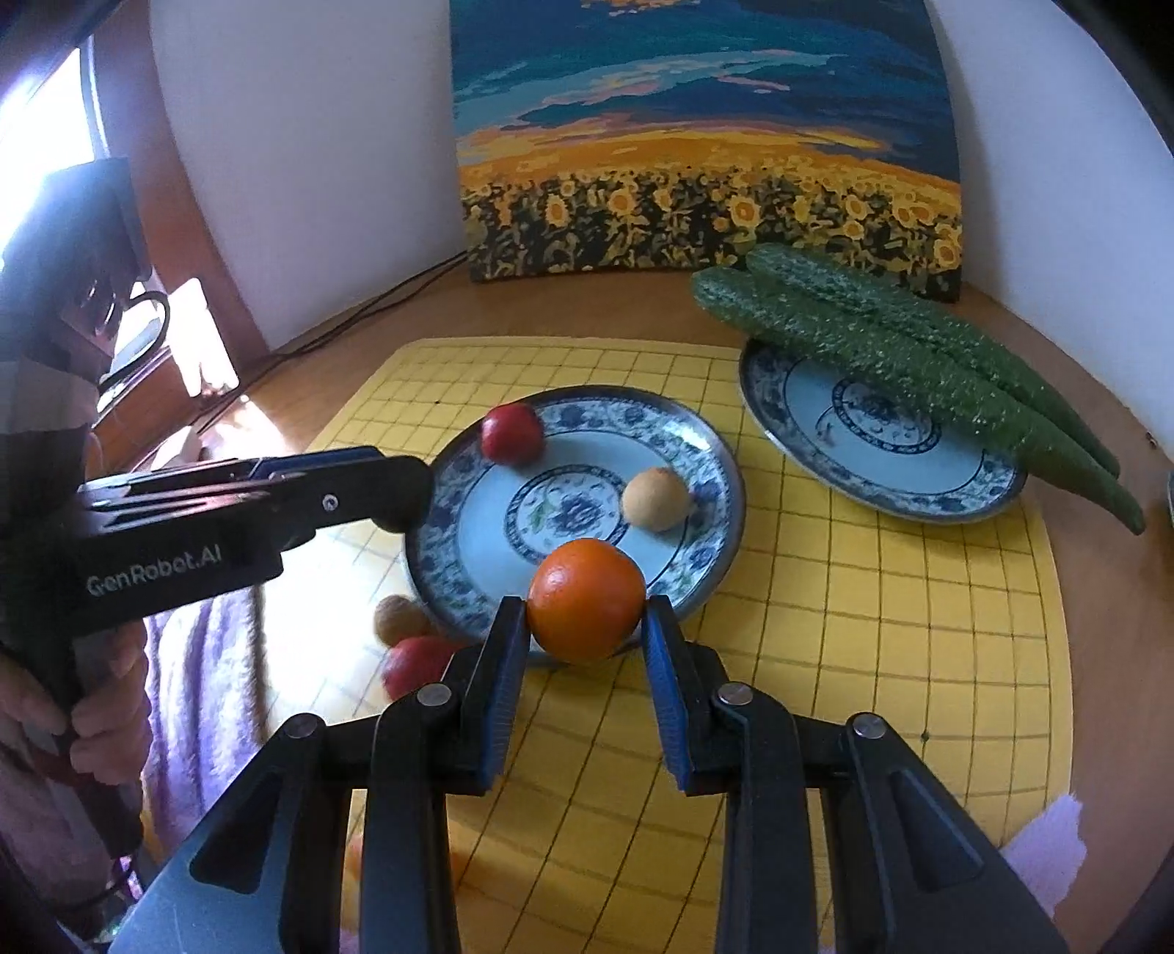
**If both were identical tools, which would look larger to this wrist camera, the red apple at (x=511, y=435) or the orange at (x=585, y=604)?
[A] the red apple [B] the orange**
B

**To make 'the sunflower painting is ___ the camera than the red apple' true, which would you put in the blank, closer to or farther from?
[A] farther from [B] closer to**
A

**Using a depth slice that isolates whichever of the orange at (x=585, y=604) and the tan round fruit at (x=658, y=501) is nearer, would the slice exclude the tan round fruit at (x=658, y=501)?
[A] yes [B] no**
A

